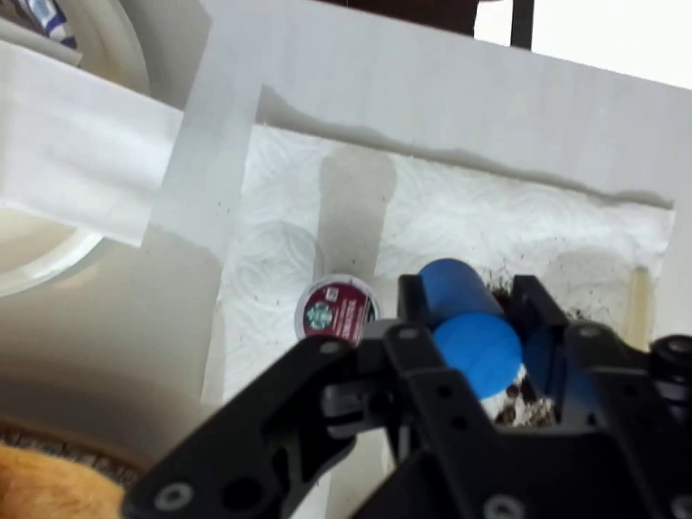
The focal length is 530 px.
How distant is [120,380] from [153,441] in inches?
1.73

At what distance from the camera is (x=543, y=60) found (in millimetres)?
336

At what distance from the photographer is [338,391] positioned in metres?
0.114

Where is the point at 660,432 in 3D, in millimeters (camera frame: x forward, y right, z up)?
(84, 51, -28)

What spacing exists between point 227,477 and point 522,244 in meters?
0.292

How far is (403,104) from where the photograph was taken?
335 mm

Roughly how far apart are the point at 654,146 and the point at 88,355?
38.7 centimetres

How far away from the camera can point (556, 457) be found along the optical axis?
0.290 feet

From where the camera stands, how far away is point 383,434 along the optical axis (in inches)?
13.53

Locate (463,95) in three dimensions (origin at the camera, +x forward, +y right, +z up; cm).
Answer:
(33.6, 7.5, 10.5)

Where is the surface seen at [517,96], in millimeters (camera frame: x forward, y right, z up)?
(337, 110, 105)

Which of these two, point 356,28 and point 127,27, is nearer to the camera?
point 127,27

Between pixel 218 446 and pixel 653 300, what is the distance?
1.117 feet

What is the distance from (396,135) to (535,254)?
118mm

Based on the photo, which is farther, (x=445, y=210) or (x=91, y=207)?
(x=445, y=210)

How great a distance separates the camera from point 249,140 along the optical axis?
1.092 feet

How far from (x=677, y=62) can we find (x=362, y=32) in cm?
21.0

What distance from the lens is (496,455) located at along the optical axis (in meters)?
0.078

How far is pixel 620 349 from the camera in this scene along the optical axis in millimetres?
119

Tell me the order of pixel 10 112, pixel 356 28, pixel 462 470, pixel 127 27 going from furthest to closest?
1. pixel 356 28
2. pixel 127 27
3. pixel 10 112
4. pixel 462 470

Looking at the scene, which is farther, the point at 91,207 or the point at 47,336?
the point at 47,336

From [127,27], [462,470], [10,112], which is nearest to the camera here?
[462,470]

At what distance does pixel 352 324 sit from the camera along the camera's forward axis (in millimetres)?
292
